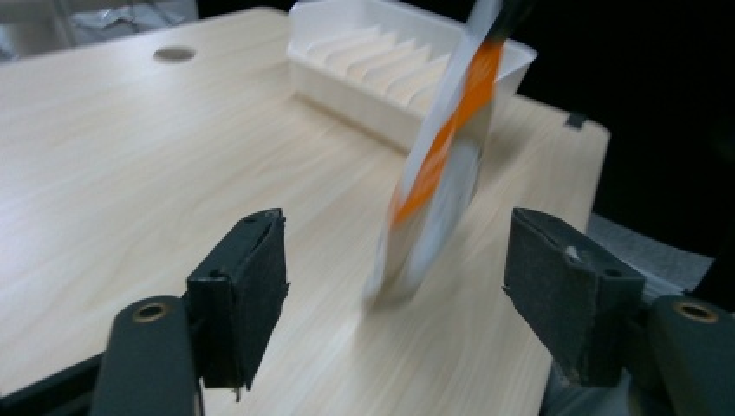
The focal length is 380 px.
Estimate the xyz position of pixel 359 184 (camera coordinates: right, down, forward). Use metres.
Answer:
(-0.007, -0.021, 0.335)

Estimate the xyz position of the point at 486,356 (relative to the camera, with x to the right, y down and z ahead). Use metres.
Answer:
(0.073, 0.091, 0.230)

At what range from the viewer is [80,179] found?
0.297 meters

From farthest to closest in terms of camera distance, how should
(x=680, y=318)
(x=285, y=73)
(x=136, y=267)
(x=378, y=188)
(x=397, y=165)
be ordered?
(x=285, y=73) → (x=397, y=165) → (x=378, y=188) → (x=136, y=267) → (x=680, y=318)

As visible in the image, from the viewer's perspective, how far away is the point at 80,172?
0.303 meters

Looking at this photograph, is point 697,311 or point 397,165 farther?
point 397,165

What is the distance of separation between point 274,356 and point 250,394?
2.3 centimetres

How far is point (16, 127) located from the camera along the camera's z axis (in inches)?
13.15

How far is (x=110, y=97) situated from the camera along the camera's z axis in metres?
0.390

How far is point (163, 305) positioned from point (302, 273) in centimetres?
19.4

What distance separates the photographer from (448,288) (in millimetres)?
265

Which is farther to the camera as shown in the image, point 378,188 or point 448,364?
point 378,188

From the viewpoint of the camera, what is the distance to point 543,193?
14.26 inches

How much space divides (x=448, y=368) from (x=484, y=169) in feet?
0.716

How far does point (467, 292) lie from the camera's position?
0.868 feet

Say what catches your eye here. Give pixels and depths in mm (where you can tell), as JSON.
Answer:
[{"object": "pouch", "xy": [437, 165]}, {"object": "tray", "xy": [347, 59], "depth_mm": 384}]

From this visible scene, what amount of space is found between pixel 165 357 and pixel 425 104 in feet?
1.080

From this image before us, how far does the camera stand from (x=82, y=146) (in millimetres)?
327
